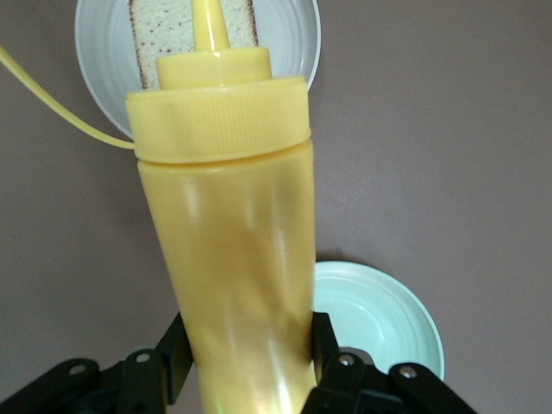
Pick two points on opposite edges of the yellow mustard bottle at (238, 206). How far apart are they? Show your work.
Real size: about 4.5 cm
Opposite edges: (152, 215), (313, 200)
Apparent size = sqrt((313 - 152)^2 + (215 - 200)^2) = 162 px
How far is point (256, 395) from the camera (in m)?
0.113
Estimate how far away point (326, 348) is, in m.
0.124
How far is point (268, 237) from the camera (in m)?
0.088
